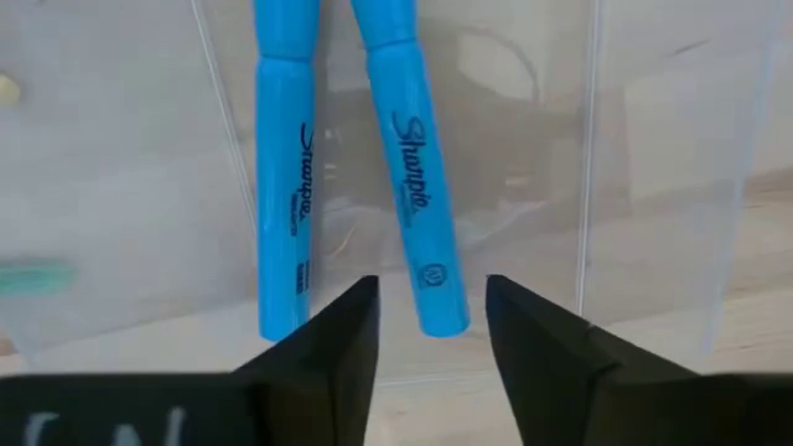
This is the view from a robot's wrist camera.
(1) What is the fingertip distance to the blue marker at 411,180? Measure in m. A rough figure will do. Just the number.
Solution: 0.03
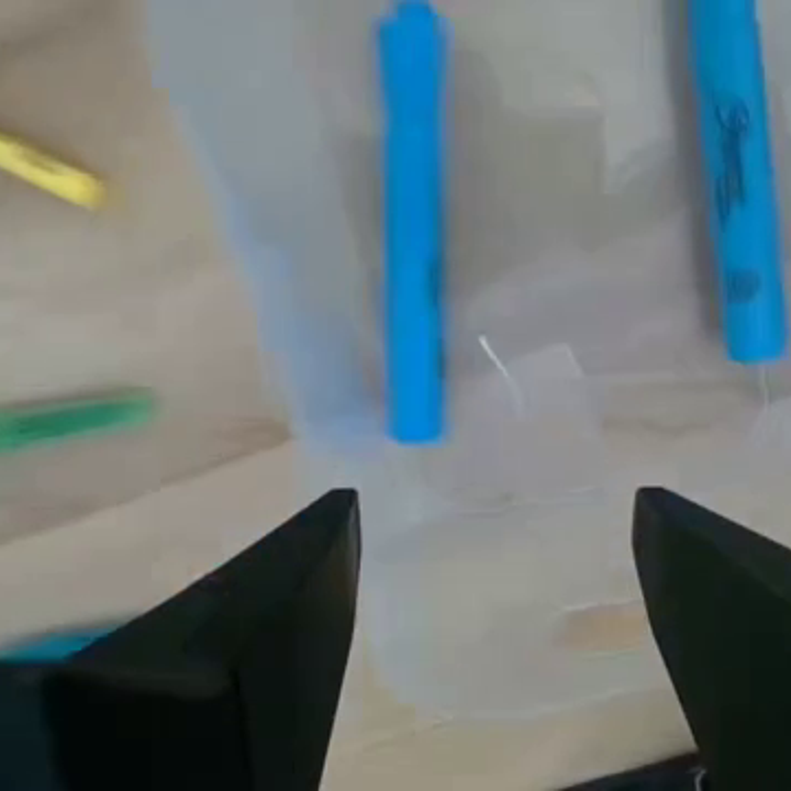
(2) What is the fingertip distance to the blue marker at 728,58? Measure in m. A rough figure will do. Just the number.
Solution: 0.14
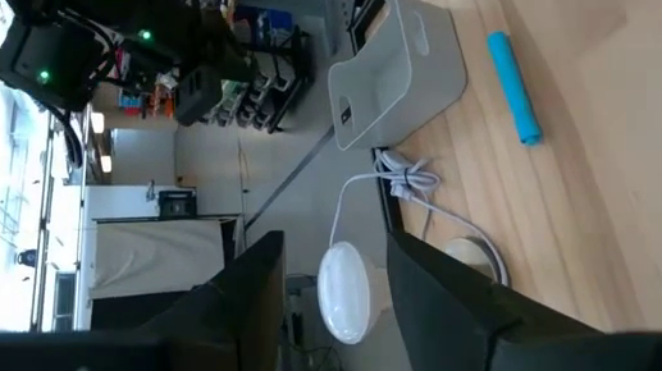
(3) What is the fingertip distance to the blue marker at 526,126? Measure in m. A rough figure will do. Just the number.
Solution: 0.34
